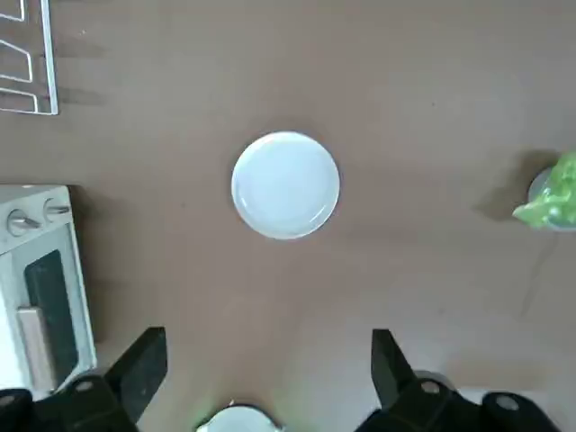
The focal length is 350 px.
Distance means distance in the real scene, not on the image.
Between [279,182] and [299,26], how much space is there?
9.88 inches

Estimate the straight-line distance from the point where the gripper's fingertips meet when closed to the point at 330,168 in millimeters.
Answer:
469

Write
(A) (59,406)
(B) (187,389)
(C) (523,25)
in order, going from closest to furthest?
1. (A) (59,406)
2. (C) (523,25)
3. (B) (187,389)

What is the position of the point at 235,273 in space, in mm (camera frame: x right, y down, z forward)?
(-102, 98, 660)

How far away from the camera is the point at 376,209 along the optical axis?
634 millimetres

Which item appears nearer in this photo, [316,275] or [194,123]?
[194,123]

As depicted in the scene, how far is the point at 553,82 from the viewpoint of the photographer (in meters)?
0.58

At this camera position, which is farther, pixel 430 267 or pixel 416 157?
pixel 430 267

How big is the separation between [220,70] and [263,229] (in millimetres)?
276

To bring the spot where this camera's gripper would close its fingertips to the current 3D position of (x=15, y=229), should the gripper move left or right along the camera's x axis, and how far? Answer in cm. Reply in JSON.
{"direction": "left", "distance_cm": 36.0}

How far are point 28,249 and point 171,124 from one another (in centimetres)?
28.3

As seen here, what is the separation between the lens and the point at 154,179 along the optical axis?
0.61 m

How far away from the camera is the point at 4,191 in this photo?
1.744ft

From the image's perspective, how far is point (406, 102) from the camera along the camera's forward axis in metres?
0.59

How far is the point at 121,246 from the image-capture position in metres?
0.64

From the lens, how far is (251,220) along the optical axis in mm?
619

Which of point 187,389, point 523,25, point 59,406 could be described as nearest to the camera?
point 59,406

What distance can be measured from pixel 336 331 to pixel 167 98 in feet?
1.74

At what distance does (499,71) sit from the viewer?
0.58 m

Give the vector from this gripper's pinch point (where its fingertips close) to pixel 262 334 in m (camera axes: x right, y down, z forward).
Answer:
(-0.046, 0.175, 0.539)

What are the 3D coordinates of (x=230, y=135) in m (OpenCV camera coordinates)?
(-0.100, -0.146, 0.594)

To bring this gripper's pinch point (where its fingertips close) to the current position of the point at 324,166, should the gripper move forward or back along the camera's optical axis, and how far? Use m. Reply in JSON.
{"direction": "forward", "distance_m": 0.442}

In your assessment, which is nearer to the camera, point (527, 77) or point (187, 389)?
point (527, 77)

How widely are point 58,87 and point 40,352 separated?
414mm

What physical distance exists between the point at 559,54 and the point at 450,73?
17.9 cm

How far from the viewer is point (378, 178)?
0.62m

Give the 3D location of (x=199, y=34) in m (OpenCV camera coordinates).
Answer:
(-0.144, -0.297, 0.553)
